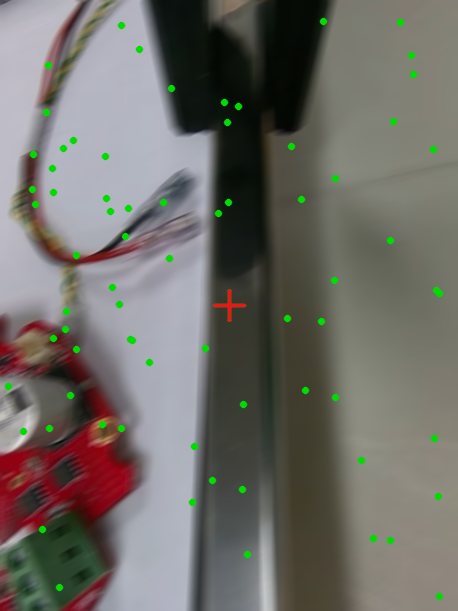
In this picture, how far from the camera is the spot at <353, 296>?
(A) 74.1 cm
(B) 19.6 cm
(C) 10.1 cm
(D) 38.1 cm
C

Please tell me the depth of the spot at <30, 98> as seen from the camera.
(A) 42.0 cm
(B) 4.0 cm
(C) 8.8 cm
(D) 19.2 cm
D

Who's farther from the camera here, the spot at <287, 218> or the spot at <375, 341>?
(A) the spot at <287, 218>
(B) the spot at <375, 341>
A

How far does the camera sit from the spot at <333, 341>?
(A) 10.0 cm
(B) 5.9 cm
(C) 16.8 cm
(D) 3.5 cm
A

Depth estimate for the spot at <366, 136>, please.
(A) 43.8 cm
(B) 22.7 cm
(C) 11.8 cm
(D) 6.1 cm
C

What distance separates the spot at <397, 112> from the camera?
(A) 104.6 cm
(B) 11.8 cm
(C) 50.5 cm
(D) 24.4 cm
B

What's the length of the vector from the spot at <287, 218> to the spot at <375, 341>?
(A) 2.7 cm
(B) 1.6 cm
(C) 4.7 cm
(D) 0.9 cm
C

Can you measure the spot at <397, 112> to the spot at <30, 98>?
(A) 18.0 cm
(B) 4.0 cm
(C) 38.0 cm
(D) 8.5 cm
A

